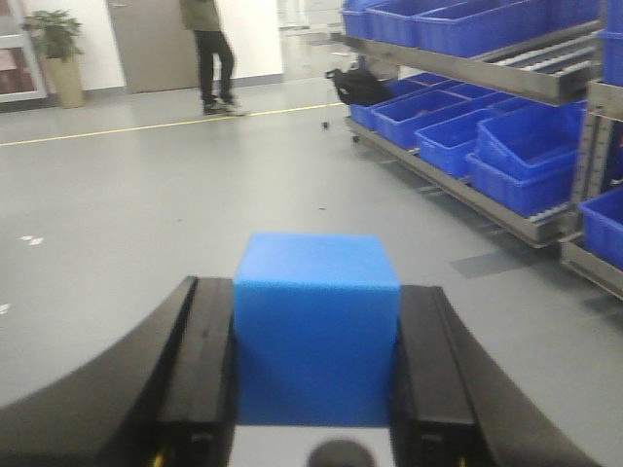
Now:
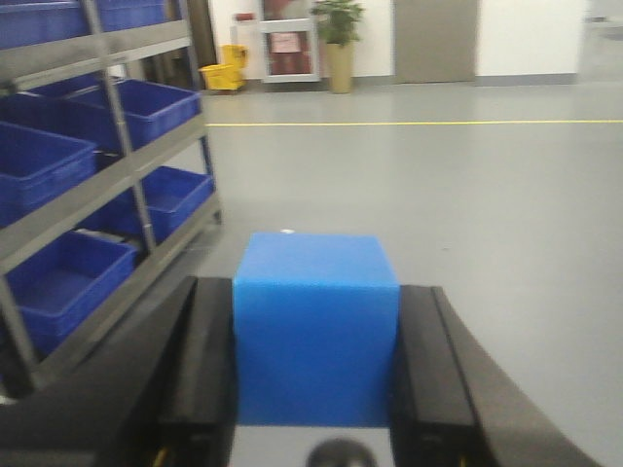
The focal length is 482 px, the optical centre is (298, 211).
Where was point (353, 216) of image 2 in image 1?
[227, 210]
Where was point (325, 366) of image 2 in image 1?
moved
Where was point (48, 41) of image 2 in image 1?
out of view
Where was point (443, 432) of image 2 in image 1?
on the gripper
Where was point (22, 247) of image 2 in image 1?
out of view
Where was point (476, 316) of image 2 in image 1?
hidden
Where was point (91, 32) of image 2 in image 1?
out of view
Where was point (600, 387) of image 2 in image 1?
hidden
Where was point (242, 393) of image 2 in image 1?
on the gripper
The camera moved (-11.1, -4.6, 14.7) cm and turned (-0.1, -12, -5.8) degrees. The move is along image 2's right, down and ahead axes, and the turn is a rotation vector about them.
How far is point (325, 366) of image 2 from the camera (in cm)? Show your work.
Match in image 1: it moved, so can't triangulate
Depth by eye ≈ 10.2 cm
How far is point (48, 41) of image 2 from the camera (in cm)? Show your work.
Match in image 1: out of view, so can't triangulate
Depth by eye ≈ 116.3 cm
